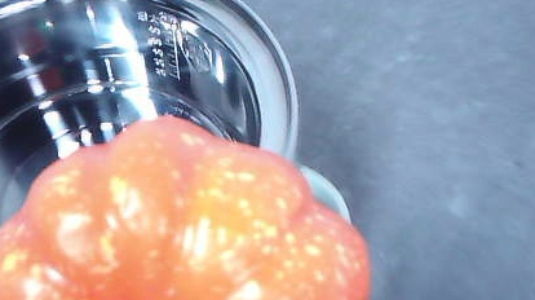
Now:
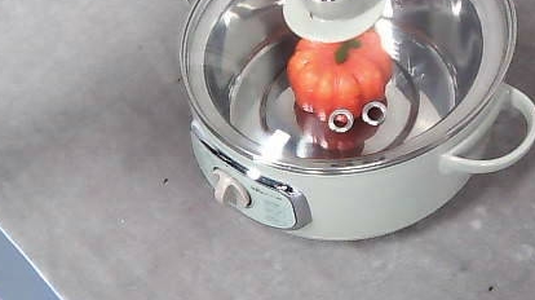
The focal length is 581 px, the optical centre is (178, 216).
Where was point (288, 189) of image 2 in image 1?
out of view
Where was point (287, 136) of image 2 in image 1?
hidden
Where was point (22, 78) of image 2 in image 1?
out of view
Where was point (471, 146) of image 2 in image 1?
hidden
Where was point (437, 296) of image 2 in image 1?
out of view
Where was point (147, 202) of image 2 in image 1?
out of view
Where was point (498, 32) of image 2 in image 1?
[276, 96]
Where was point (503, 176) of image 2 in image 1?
hidden
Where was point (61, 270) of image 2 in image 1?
out of view
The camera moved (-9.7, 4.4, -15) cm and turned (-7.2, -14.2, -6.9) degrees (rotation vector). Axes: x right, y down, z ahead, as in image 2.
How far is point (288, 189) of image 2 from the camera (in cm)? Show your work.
In image 1: out of view, so can't triangulate
Depth by eye ~ 42.2 cm
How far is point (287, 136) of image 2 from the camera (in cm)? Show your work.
In image 1: hidden, so can't triangulate
Depth by eye ~ 54.3 cm
